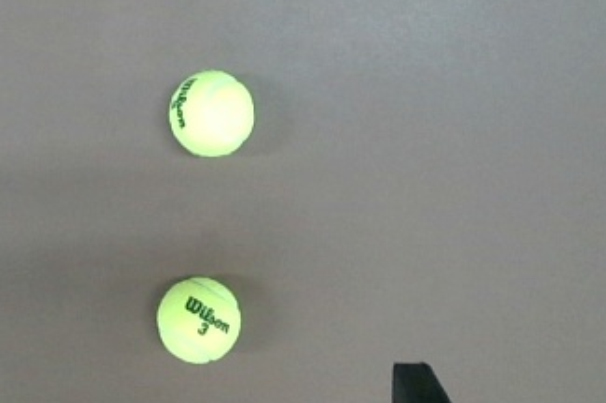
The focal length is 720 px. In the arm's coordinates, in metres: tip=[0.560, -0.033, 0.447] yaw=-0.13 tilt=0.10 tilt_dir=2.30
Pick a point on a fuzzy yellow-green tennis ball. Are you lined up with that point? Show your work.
Fuzzy yellow-green tennis ball: pixel (196, 312)
Going straight down, the gripper lands at: (253, 159)
Gap right in the image ≈ -0.045 m
Gap up in the image ≈ -0.117 m
Image right, in the arm's axes = (cos(yaw), sin(yaw)) = (cos(-0.13), sin(-0.13)) = (0.992, -0.130)
Image up, in the arm's axes = (-sin(yaw), cos(yaw)) = (0.130, 0.992)
Move = gap right × image right + gap up × image up = -0.045 × (0.992, -0.130) + (-0.117) × (0.130, 0.992) = (-0.060, -0.110) m
New position = tip + move = (0.560, -0.033) + (-0.060, -0.110) = (0.500, -0.143) m
Length of the move = √((-0.060)² + (-0.110)²) = 0.125 m
Lined up (within 0.02 m)? 0.125 ≥ 0.02, so no
